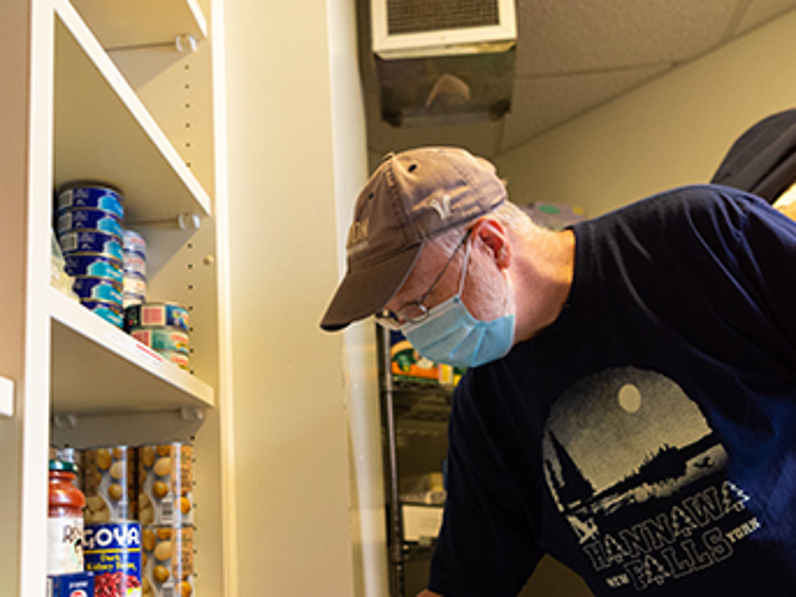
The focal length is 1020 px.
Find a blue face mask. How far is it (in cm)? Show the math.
Pixel: (460, 335)
Endpoints: (404, 333), (511, 333)
Span in pixels = 511 - 404 = 107 px
Real span ~ 11.8 cm
Depth = focal length * real span / span in pixels = 1020 * 11.8 / 107 = 112.5 cm
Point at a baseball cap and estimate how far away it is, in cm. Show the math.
Pixel: (407, 224)
Endpoints: (323, 328), (467, 154)
Span in pixels = sqrt((467 - 323)**2 + (328 - 154)**2) = 226 px
Real span ~ 24.6 cm
Depth = focal length * real span / span in pixels = 1020 * 24.6 / 226 = 111.0 cm
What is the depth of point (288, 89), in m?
1.478
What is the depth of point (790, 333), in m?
1.042
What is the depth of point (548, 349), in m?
1.148
